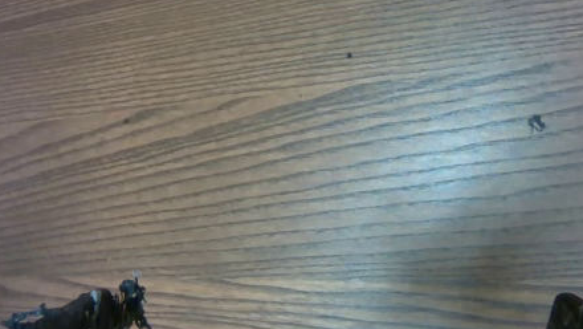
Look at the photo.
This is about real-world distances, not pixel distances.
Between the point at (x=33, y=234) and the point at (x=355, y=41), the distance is 28.7 cm.
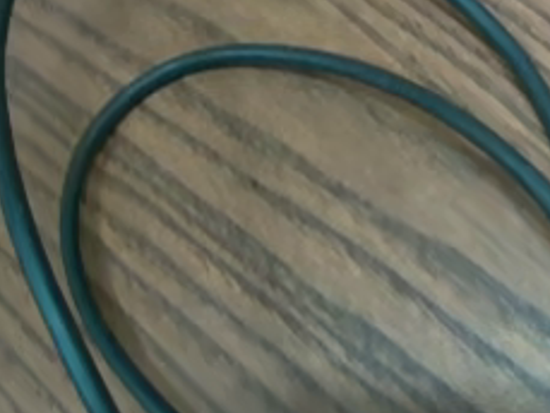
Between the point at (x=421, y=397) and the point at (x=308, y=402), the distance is 2.0 cm.
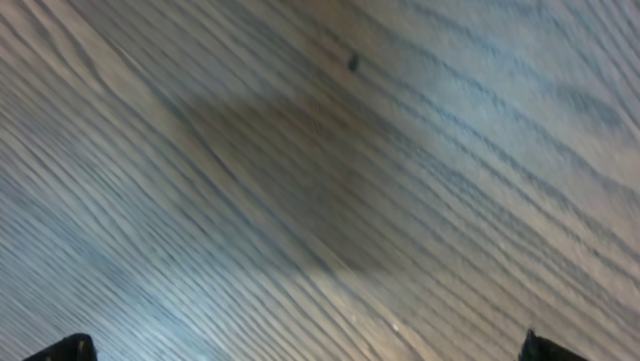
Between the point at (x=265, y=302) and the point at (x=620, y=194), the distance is 15.5 cm.
